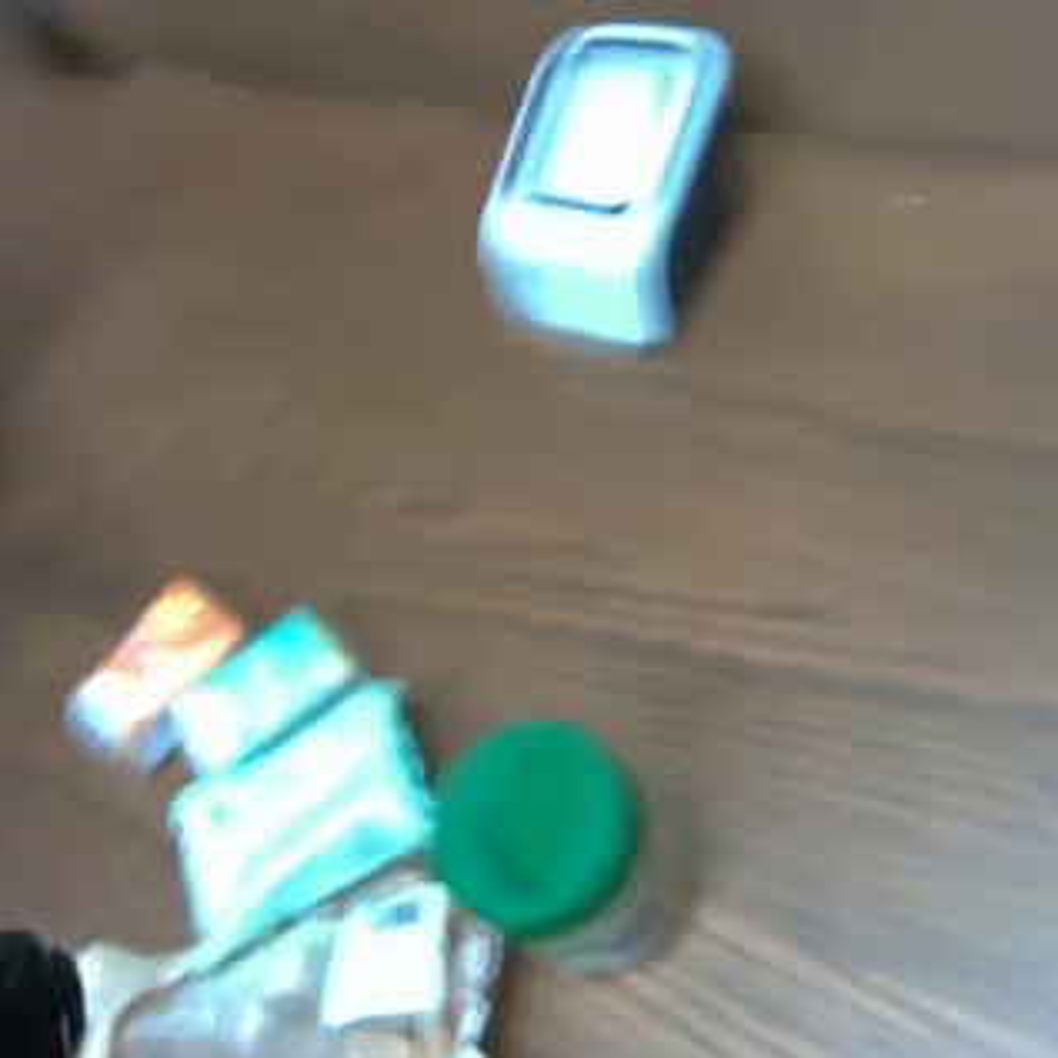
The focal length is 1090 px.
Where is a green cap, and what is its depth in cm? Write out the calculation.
Position in the image: (539, 796)
Edge pixels: (537, 722), (537, 939)
Size in pixels = 939 − 722 = 217 px
True size ≈ 6.6 cm
Depth = focal length × true size / size in pixels = 1090 × 6.6 / 217 = 33.2 cm
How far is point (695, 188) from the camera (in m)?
0.485
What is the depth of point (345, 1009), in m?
0.371
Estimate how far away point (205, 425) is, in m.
0.595
